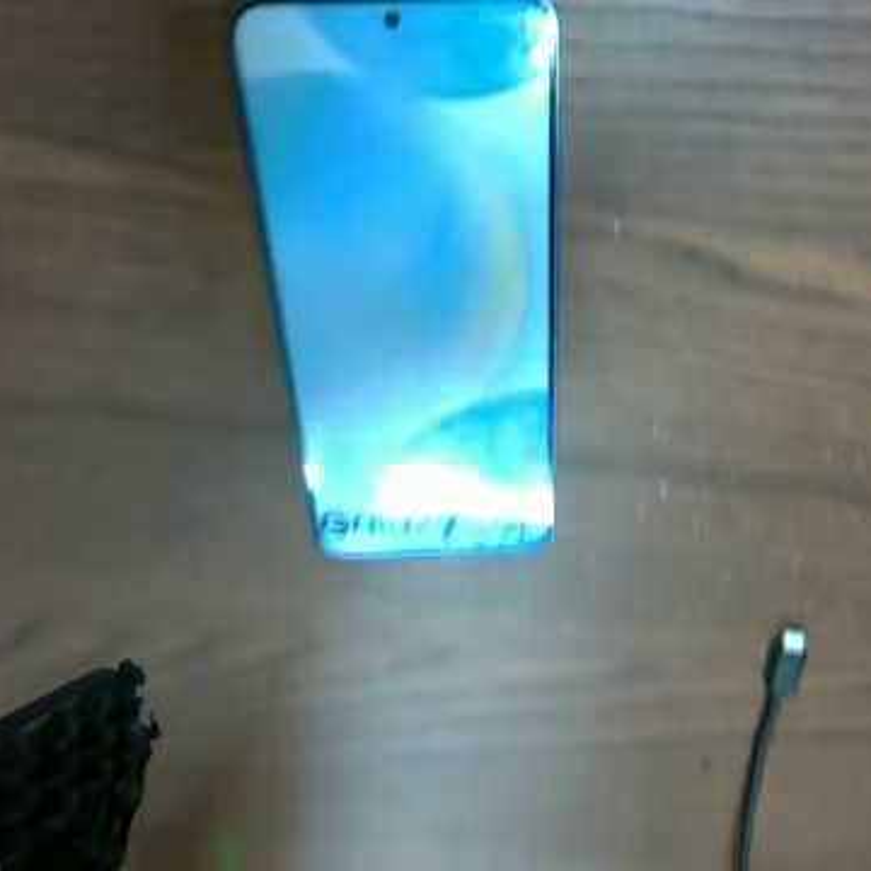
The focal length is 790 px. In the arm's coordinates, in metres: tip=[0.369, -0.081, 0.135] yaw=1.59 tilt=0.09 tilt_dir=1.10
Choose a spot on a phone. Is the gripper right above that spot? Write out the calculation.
Phone: at (400, 269)
Going straight down, the gripper lands at: (477, 325)
Error right in the image ~ -0.019 m
Error up in the image ~ 0.016 m
Image right, in the arm's axes = (cos(yaw), sin(yaw)) = (cos(1.59), sin(1.59)) = (-0.019, 1.000)
Image up, in the arm's axes = (-sin(yaw), cos(yaw)) = (-1.000, -0.019)
Move = error right * image right + error up * image up = -0.019 * (-0.019, 1.000) + 0.016 * (-1.000, -0.019) = (-0.016, -0.019) m
New position = tip + move = (0.369, -0.081) + (-0.016, -0.019) = (0.353, -0.100) m
Length of the move = sqrt((-0.016)**2 + (-0.019)**2) = 0.025 m
Lined up (within 0.02 m)? 0.025 >= 0.02, so no
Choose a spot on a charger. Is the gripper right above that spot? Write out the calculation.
Charger: at (765, 736)
Going straight down, the gripper lands at: (477, 325)
Error right in the image ~ 0.114 m
Error up in the image ~ -0.182 m
Image right, in the arm's axes = (cos(yaw), sin(yaw)) = (cos(1.59), sin(1.59)) = (-0.019, 1.000)
Image up, in the arm's axes = (-sin(yaw), cos(yaw)) = (-1.000, -0.019)
Move = error right * image right + error up * image up = 0.114 * (-0.019, 1.000) + (-0.182) * (-1.000, -0.019) = (0.180, 0.117) m
New position = tip + move = (0.369, -0.081) + (0.180, 0.117) = (0.549, 0.036) m
Length of the move = sqrt(0.180**2 + 0.117**2) = 0.215 m
Lined up (within 0.02 m)? 0.215 >= 0.02, so no
